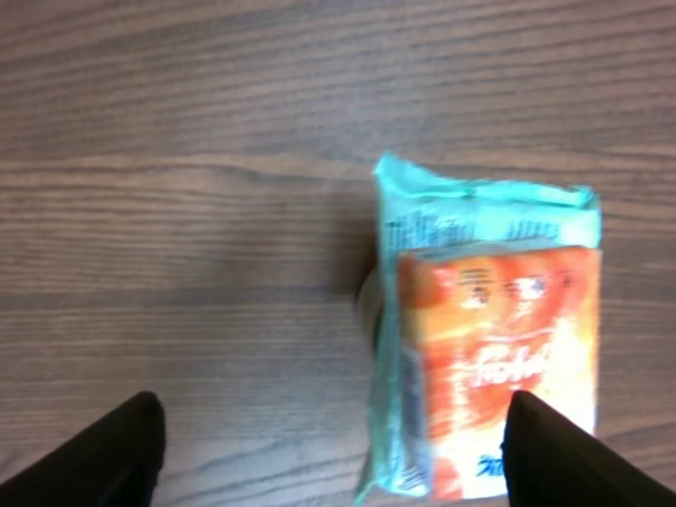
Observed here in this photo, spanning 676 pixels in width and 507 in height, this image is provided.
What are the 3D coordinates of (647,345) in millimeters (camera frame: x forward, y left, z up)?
(278, -186, -56)

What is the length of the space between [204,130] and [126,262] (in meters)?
0.084

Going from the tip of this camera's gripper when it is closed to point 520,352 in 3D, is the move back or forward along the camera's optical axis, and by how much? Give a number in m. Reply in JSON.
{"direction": "forward", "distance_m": 0.035}

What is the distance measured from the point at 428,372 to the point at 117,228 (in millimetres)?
192

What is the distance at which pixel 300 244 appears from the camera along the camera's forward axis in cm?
25.4

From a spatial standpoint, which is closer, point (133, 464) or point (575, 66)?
point (133, 464)

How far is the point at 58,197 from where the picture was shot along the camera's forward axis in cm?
24.1

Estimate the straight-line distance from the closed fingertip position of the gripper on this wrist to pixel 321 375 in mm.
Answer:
173

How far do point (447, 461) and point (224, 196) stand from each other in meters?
0.174

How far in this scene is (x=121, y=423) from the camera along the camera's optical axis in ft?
0.253

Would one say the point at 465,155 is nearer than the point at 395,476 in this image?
No

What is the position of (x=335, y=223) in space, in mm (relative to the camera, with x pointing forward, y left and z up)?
(254, 1, 17)

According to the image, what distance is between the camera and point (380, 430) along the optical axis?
0.534ft

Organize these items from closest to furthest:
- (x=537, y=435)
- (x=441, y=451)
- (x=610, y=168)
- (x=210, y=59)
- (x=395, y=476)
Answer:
(x=537, y=435), (x=441, y=451), (x=395, y=476), (x=210, y=59), (x=610, y=168)

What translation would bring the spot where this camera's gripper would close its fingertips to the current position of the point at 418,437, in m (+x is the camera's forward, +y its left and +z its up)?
(0.042, -0.028, -0.021)

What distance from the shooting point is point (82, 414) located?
25.6 cm

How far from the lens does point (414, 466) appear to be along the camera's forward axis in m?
0.147

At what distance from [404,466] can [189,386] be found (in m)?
0.149

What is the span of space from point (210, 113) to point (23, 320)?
155mm

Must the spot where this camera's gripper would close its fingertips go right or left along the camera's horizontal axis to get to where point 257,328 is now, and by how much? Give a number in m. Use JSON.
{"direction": "left", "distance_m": 0.043}

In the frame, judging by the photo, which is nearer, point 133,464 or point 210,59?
point 133,464

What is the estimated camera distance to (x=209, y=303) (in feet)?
0.835

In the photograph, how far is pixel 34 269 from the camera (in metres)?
0.245

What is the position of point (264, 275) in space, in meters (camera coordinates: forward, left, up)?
(0.255, 0.042, -0.012)

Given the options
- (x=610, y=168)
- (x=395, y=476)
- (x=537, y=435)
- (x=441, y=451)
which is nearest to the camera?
(x=537, y=435)

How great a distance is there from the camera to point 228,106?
0.796ft

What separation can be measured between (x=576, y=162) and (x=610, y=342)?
0.359 ft
